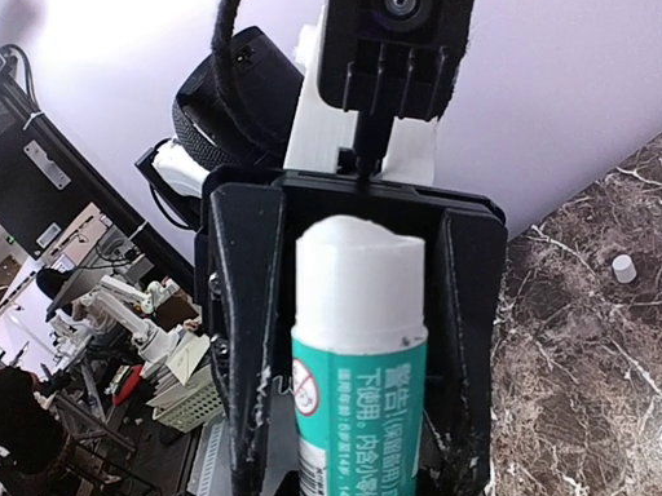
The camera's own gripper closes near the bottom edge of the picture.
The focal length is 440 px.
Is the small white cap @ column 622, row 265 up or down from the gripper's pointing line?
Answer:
Down.
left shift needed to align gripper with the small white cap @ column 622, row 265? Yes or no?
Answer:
No.
